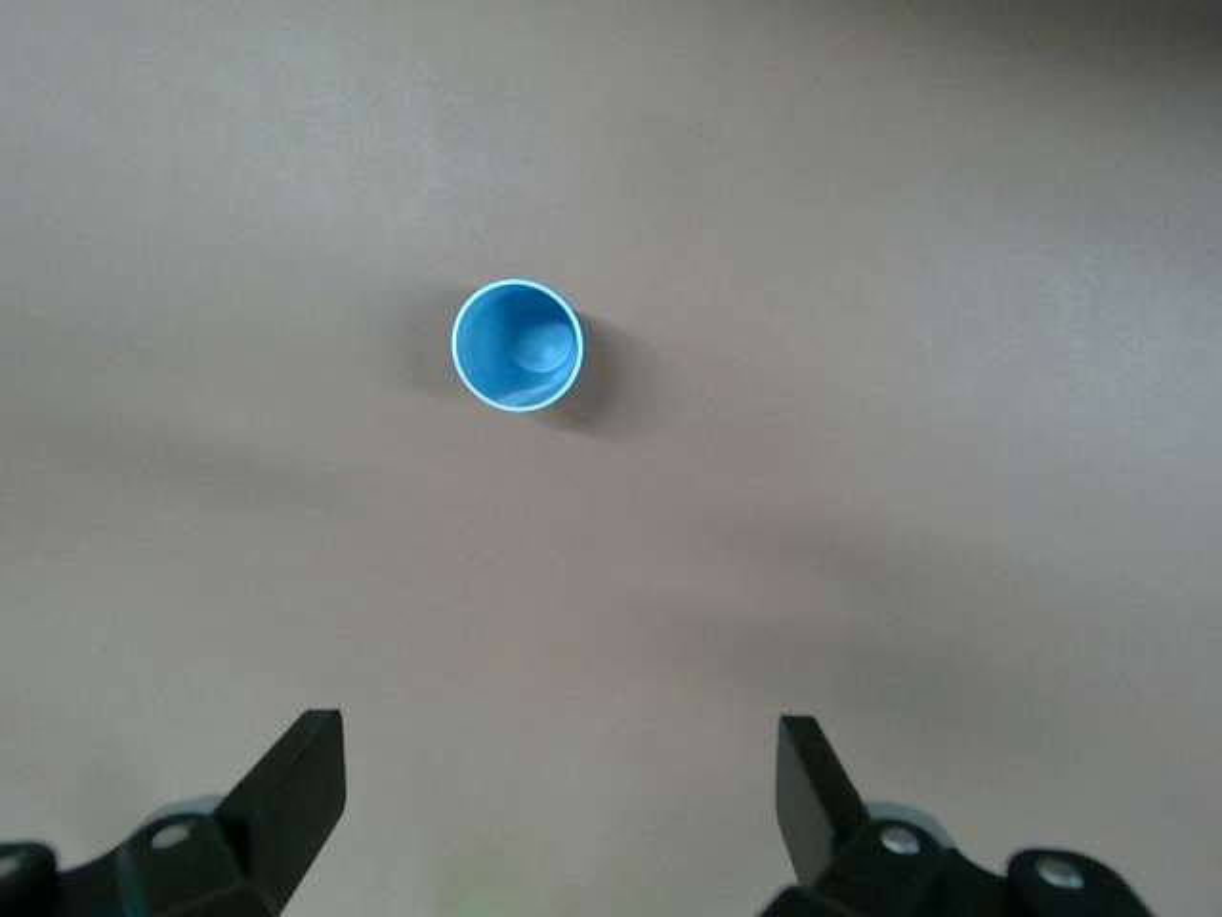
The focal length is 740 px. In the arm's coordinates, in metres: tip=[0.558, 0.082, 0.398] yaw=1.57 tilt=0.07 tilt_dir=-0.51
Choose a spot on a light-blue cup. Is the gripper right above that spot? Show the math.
Light-blue cup: at (520, 344)
Where the gripper would land: (614, 446)
Error right in the image: about -0.068 m
Error up in the image: about 0.077 m
Image right, in the arm's axes = (cos(yaw), sin(yaw)) = (cos(1.57), sin(1.57)) = (0.001, 1.000)
Image up, in the arm's axes = (-sin(yaw), cos(yaw)) = (-1.000, 0.001)
Move = error right * image right + error up * image up = -0.068 * (0.001, 1.000) + 0.077 * (-1.000, 0.001) = (-0.077, -0.068) m
Target = tip + move = (0.558, 0.082) + (-0.077, -0.068) = (0.481, 0.014) m
Length of the move = sqrt((-0.077)^2 + (-0.068)^2) = 0.103 m
Lined up (within 0.02 m)? 0.103 >= 0.02, so no
